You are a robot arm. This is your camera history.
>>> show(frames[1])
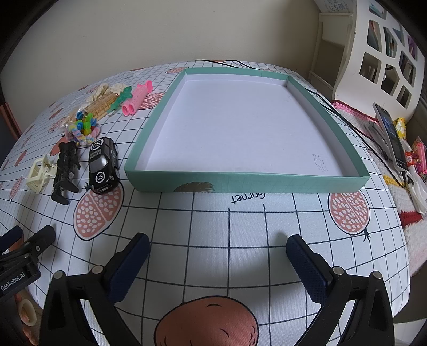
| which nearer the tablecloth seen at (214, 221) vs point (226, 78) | the tablecloth seen at (214, 221) |
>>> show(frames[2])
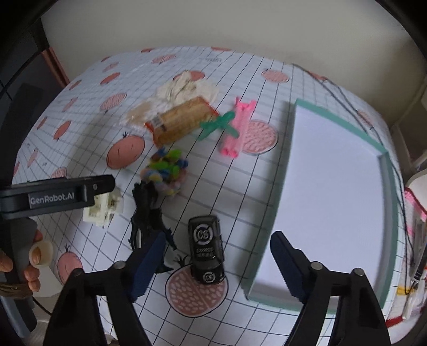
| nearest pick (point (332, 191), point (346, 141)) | point (332, 191) |
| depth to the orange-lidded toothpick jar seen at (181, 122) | 8.5 inches |
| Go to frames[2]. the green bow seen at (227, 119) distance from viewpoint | 8.0 inches |
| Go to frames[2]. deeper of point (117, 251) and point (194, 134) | point (194, 134) |
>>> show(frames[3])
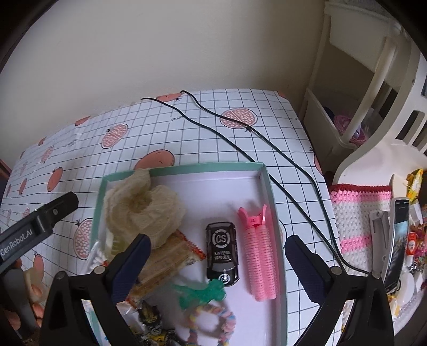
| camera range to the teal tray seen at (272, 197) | 7.0 inches |
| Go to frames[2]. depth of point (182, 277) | 6.3 inches |
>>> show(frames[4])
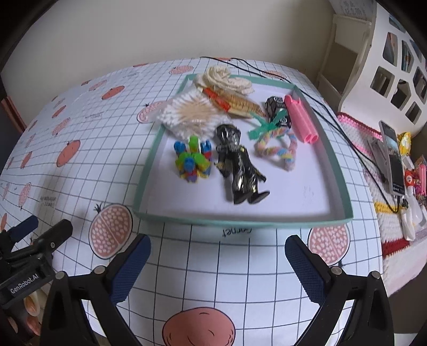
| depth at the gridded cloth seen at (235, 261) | 5.7 inches |
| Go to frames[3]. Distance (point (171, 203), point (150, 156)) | 4.9 inches |
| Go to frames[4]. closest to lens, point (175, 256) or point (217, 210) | point (175, 256) |
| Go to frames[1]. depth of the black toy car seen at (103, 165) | 5.1 inches |
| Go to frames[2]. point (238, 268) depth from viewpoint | 6.4 inches |
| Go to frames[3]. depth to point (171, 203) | 6.5 inches |
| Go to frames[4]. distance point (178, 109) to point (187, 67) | 12.6 inches |
